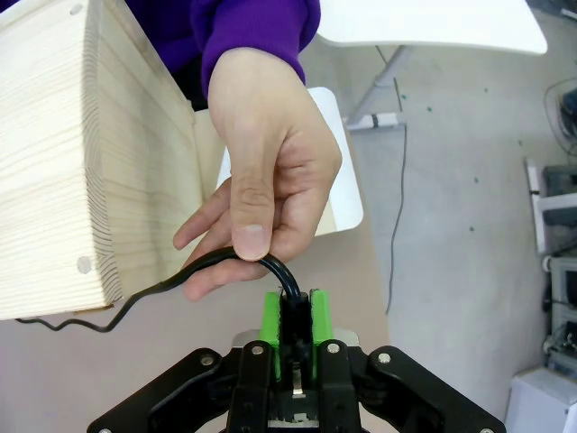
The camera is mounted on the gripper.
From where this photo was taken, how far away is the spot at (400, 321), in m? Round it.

~1.39 m

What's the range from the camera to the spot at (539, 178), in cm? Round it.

~144 cm

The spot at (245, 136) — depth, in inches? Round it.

~6 in

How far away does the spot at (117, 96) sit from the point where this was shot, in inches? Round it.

~7 in

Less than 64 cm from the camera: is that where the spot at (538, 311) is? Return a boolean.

false

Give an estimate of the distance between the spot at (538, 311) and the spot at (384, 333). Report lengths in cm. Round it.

~162 cm

